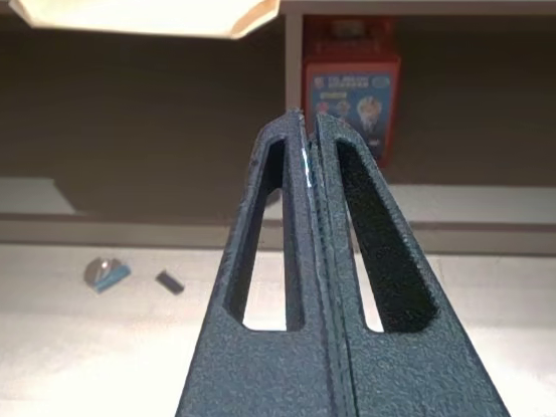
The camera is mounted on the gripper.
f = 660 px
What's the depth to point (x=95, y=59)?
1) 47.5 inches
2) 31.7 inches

1

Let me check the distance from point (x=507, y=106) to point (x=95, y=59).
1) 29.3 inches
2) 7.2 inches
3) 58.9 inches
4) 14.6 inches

1

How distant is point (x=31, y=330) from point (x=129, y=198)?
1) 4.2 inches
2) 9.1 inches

2

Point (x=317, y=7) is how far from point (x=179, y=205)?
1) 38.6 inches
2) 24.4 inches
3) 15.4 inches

3

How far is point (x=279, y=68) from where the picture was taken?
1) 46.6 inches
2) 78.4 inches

1

